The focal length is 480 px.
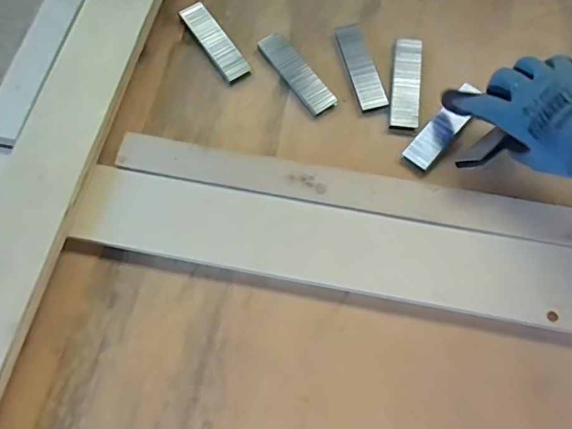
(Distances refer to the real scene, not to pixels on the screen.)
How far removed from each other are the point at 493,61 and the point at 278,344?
1.183 feet

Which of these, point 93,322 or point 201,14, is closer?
point 93,322

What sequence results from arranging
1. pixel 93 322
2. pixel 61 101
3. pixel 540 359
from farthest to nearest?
1. pixel 61 101
2. pixel 93 322
3. pixel 540 359

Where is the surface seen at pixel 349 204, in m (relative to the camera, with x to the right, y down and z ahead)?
(0.056, -0.009, 0.418)

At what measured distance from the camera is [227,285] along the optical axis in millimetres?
418

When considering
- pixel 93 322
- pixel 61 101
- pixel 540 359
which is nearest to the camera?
pixel 540 359

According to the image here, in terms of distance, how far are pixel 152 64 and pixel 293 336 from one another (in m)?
0.308

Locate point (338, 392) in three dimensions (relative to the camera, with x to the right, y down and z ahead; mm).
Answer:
(43, 141, 387)

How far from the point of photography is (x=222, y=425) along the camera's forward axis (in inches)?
15.14

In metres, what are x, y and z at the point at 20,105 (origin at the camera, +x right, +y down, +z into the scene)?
(-0.250, -0.104, 0.460)

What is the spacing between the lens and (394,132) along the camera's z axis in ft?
1.499

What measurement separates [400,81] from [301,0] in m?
0.151

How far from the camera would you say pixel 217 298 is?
1.367 feet

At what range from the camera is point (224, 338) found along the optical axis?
40.6cm

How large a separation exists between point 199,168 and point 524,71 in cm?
29.6

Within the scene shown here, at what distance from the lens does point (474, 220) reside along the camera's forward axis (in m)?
0.405

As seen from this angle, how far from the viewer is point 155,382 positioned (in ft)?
1.321

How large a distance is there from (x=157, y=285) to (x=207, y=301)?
4.7 centimetres

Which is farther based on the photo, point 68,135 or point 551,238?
point 68,135

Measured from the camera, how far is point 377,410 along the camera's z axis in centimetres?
38.2

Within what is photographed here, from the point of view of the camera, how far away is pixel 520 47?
0.486 m

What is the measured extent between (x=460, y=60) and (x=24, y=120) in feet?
1.421
